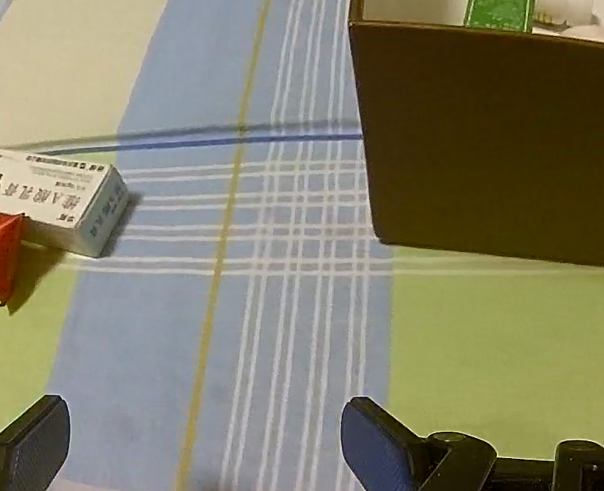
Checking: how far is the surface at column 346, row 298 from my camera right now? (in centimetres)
24.7 cm.
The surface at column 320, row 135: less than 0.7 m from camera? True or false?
True.
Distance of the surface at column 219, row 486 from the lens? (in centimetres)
I'd say 21.3 cm.
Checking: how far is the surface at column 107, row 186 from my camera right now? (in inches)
Roughly 10.7 in.
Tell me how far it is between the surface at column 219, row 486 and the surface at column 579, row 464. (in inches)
Approximately 6.4 in.
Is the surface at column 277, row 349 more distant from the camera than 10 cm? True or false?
True.
